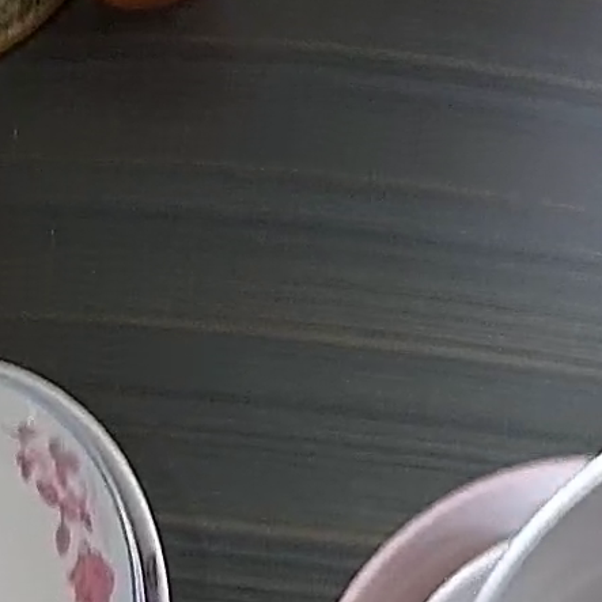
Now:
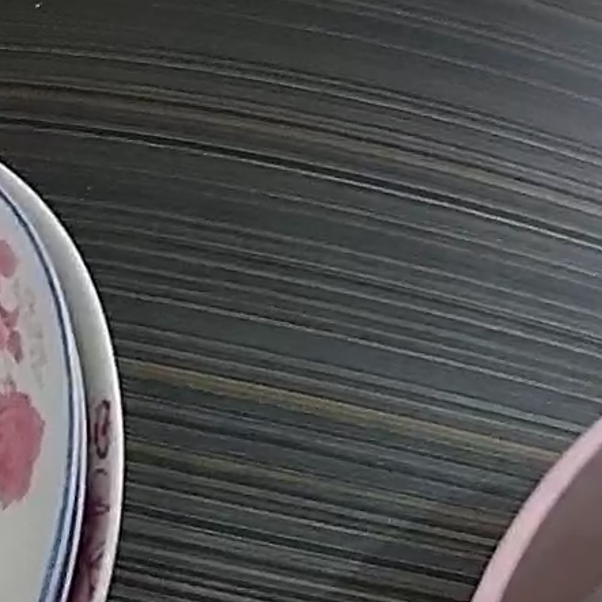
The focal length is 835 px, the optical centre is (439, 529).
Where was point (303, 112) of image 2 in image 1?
[271, 306]
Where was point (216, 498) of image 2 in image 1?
out of view
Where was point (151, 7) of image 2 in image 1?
[145, 226]
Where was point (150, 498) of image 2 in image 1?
out of view
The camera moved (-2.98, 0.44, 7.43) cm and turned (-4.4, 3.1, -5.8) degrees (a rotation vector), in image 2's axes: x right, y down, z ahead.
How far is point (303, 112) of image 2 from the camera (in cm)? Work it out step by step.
Match in image 1: (271, 306)
Lens distortion: too large to triangulate
Depth ~ 20.4 cm
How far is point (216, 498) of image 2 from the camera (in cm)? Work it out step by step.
Match in image 1: out of view, so can't triangulate
Depth ~ 18.1 cm
